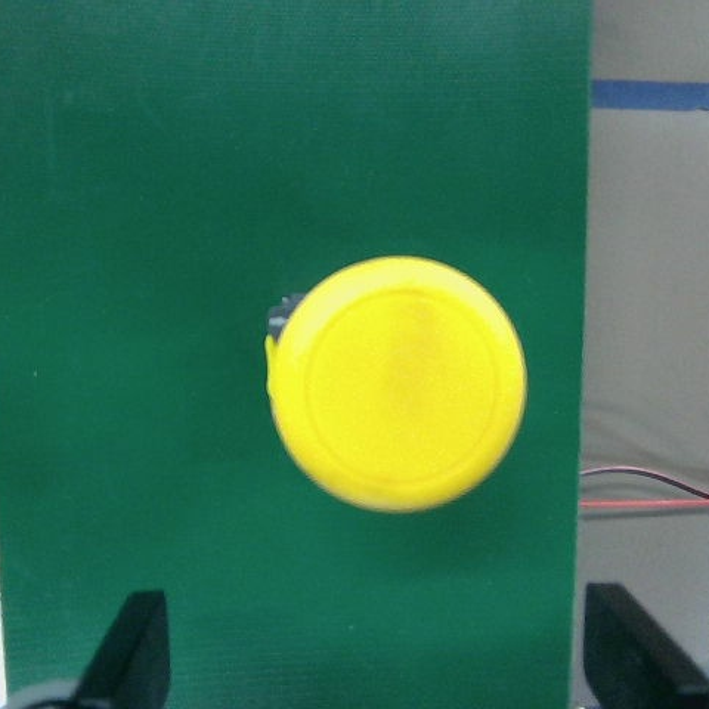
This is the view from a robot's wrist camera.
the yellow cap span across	52 mm
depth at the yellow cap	135 mm
